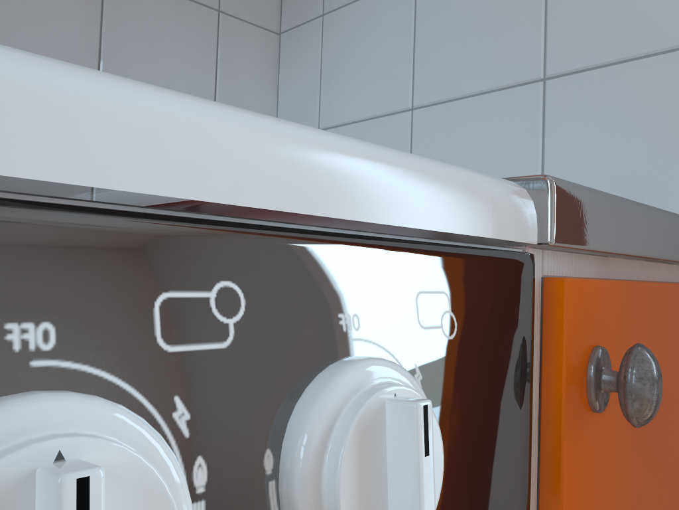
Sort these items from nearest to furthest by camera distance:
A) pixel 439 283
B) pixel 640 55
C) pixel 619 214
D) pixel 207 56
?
pixel 439 283 < pixel 619 214 < pixel 640 55 < pixel 207 56

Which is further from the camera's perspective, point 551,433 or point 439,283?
point 551,433

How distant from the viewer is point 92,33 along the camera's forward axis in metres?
0.80

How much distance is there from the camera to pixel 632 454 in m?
0.34

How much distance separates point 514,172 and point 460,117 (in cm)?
11

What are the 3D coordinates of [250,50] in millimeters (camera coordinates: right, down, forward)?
(-119, -329, 980)

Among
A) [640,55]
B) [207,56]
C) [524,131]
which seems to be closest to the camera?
[640,55]

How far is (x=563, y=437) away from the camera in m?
0.28

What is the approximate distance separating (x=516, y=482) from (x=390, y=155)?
14 cm

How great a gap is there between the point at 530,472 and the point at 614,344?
10cm

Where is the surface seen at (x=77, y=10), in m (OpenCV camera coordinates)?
(-0.33, -0.32, 0.79)

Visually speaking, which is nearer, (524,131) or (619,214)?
(619,214)

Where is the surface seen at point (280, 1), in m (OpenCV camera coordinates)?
(-0.07, -0.43, 1.02)

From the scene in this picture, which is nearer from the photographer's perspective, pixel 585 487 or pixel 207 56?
pixel 585 487

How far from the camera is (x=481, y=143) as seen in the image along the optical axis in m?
0.71

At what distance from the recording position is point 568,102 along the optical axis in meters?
0.64

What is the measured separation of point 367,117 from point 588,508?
65 centimetres

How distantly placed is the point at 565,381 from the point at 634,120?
41 centimetres

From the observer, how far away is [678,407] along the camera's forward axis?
392mm

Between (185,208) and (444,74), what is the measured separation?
443mm

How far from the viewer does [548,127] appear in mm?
652

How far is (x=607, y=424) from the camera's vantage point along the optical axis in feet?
1.02

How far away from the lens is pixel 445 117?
2.47ft
